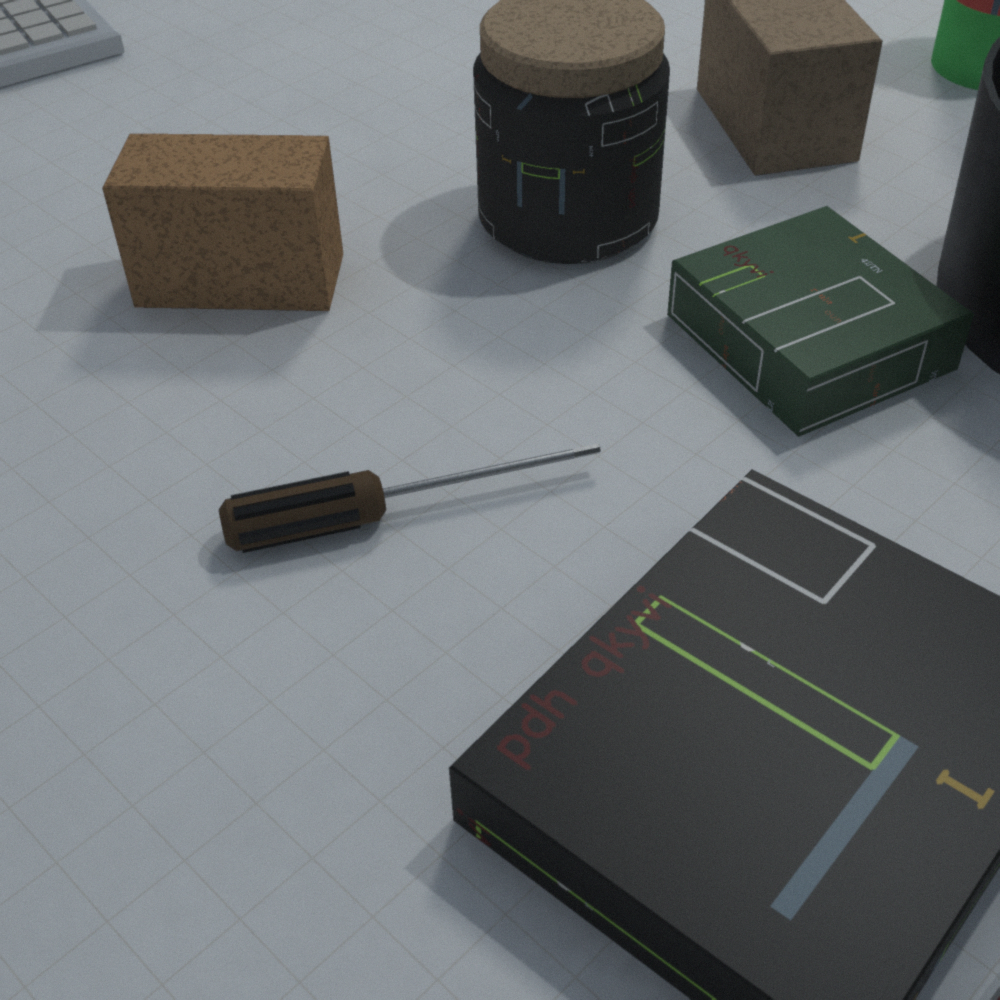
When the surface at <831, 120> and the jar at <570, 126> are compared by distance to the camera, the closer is the jar at <570, 126>.
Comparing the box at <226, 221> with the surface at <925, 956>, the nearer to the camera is the surface at <925, 956>.
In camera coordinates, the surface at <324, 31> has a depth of 0.741 metres.
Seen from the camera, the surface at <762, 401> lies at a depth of 0.507 metres.
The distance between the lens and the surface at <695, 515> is 0.467 metres.
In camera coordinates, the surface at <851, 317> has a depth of 0.499 metres.
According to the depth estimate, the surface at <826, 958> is 0.319 metres from the camera.
